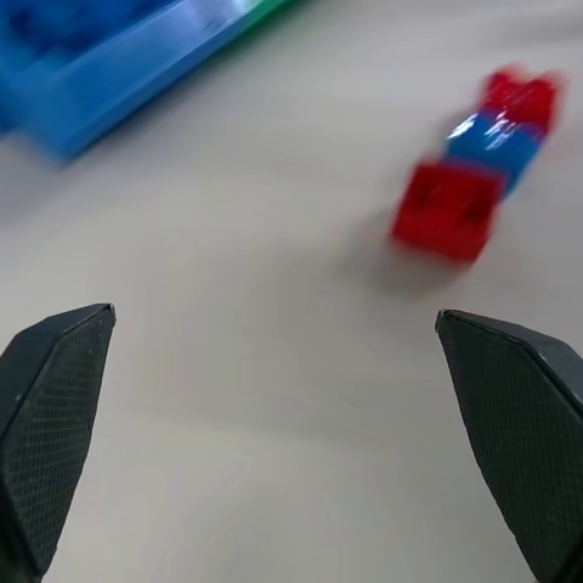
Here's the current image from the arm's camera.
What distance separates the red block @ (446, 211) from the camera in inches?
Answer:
~6.7 inches
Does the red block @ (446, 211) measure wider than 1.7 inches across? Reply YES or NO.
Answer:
NO
